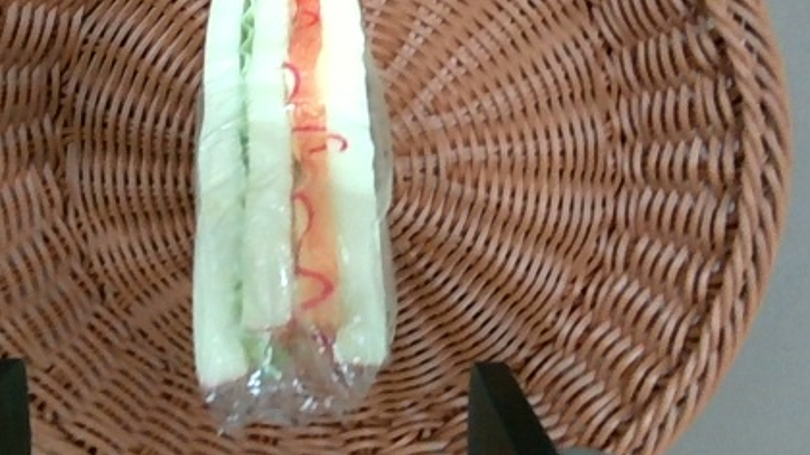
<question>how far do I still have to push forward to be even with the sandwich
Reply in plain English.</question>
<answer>Still 4.5 centimetres.</answer>
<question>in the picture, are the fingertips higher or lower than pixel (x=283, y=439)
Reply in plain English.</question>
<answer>The fingertips are higher in the picture.</answer>
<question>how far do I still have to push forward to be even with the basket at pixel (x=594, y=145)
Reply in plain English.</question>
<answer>Still 12.5 centimetres.</answer>
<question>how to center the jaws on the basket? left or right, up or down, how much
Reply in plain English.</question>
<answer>12.1 centimetres right and 2.7 centimetres up, then it's aligned.</answer>
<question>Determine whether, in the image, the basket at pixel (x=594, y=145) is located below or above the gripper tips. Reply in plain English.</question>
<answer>In the image, the basket at pixel (x=594, y=145) is above the gripper tips.</answer>
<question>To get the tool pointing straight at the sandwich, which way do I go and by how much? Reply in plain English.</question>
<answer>It needs 0.7 centimetres right and 3.3 centimetres up.</answer>
